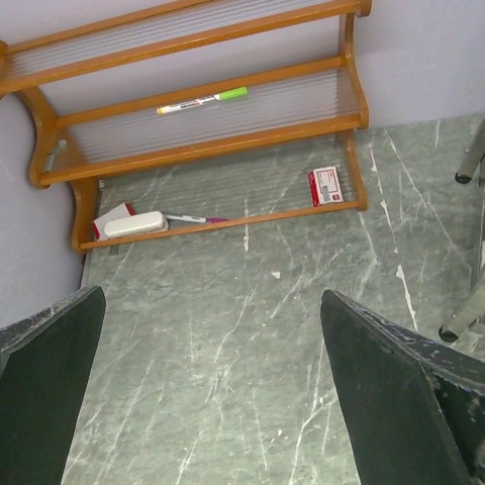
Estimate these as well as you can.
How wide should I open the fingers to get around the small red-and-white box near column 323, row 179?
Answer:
Roughly 45 mm.
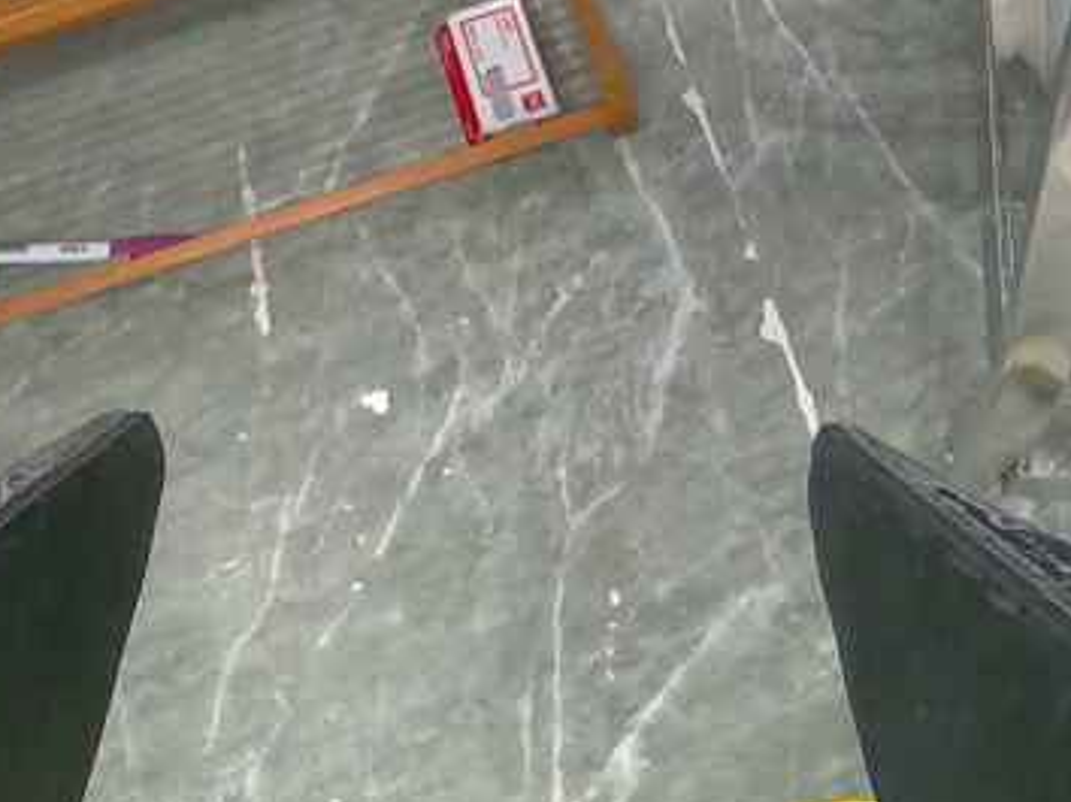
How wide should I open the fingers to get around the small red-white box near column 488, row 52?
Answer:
Roughly 45 mm.
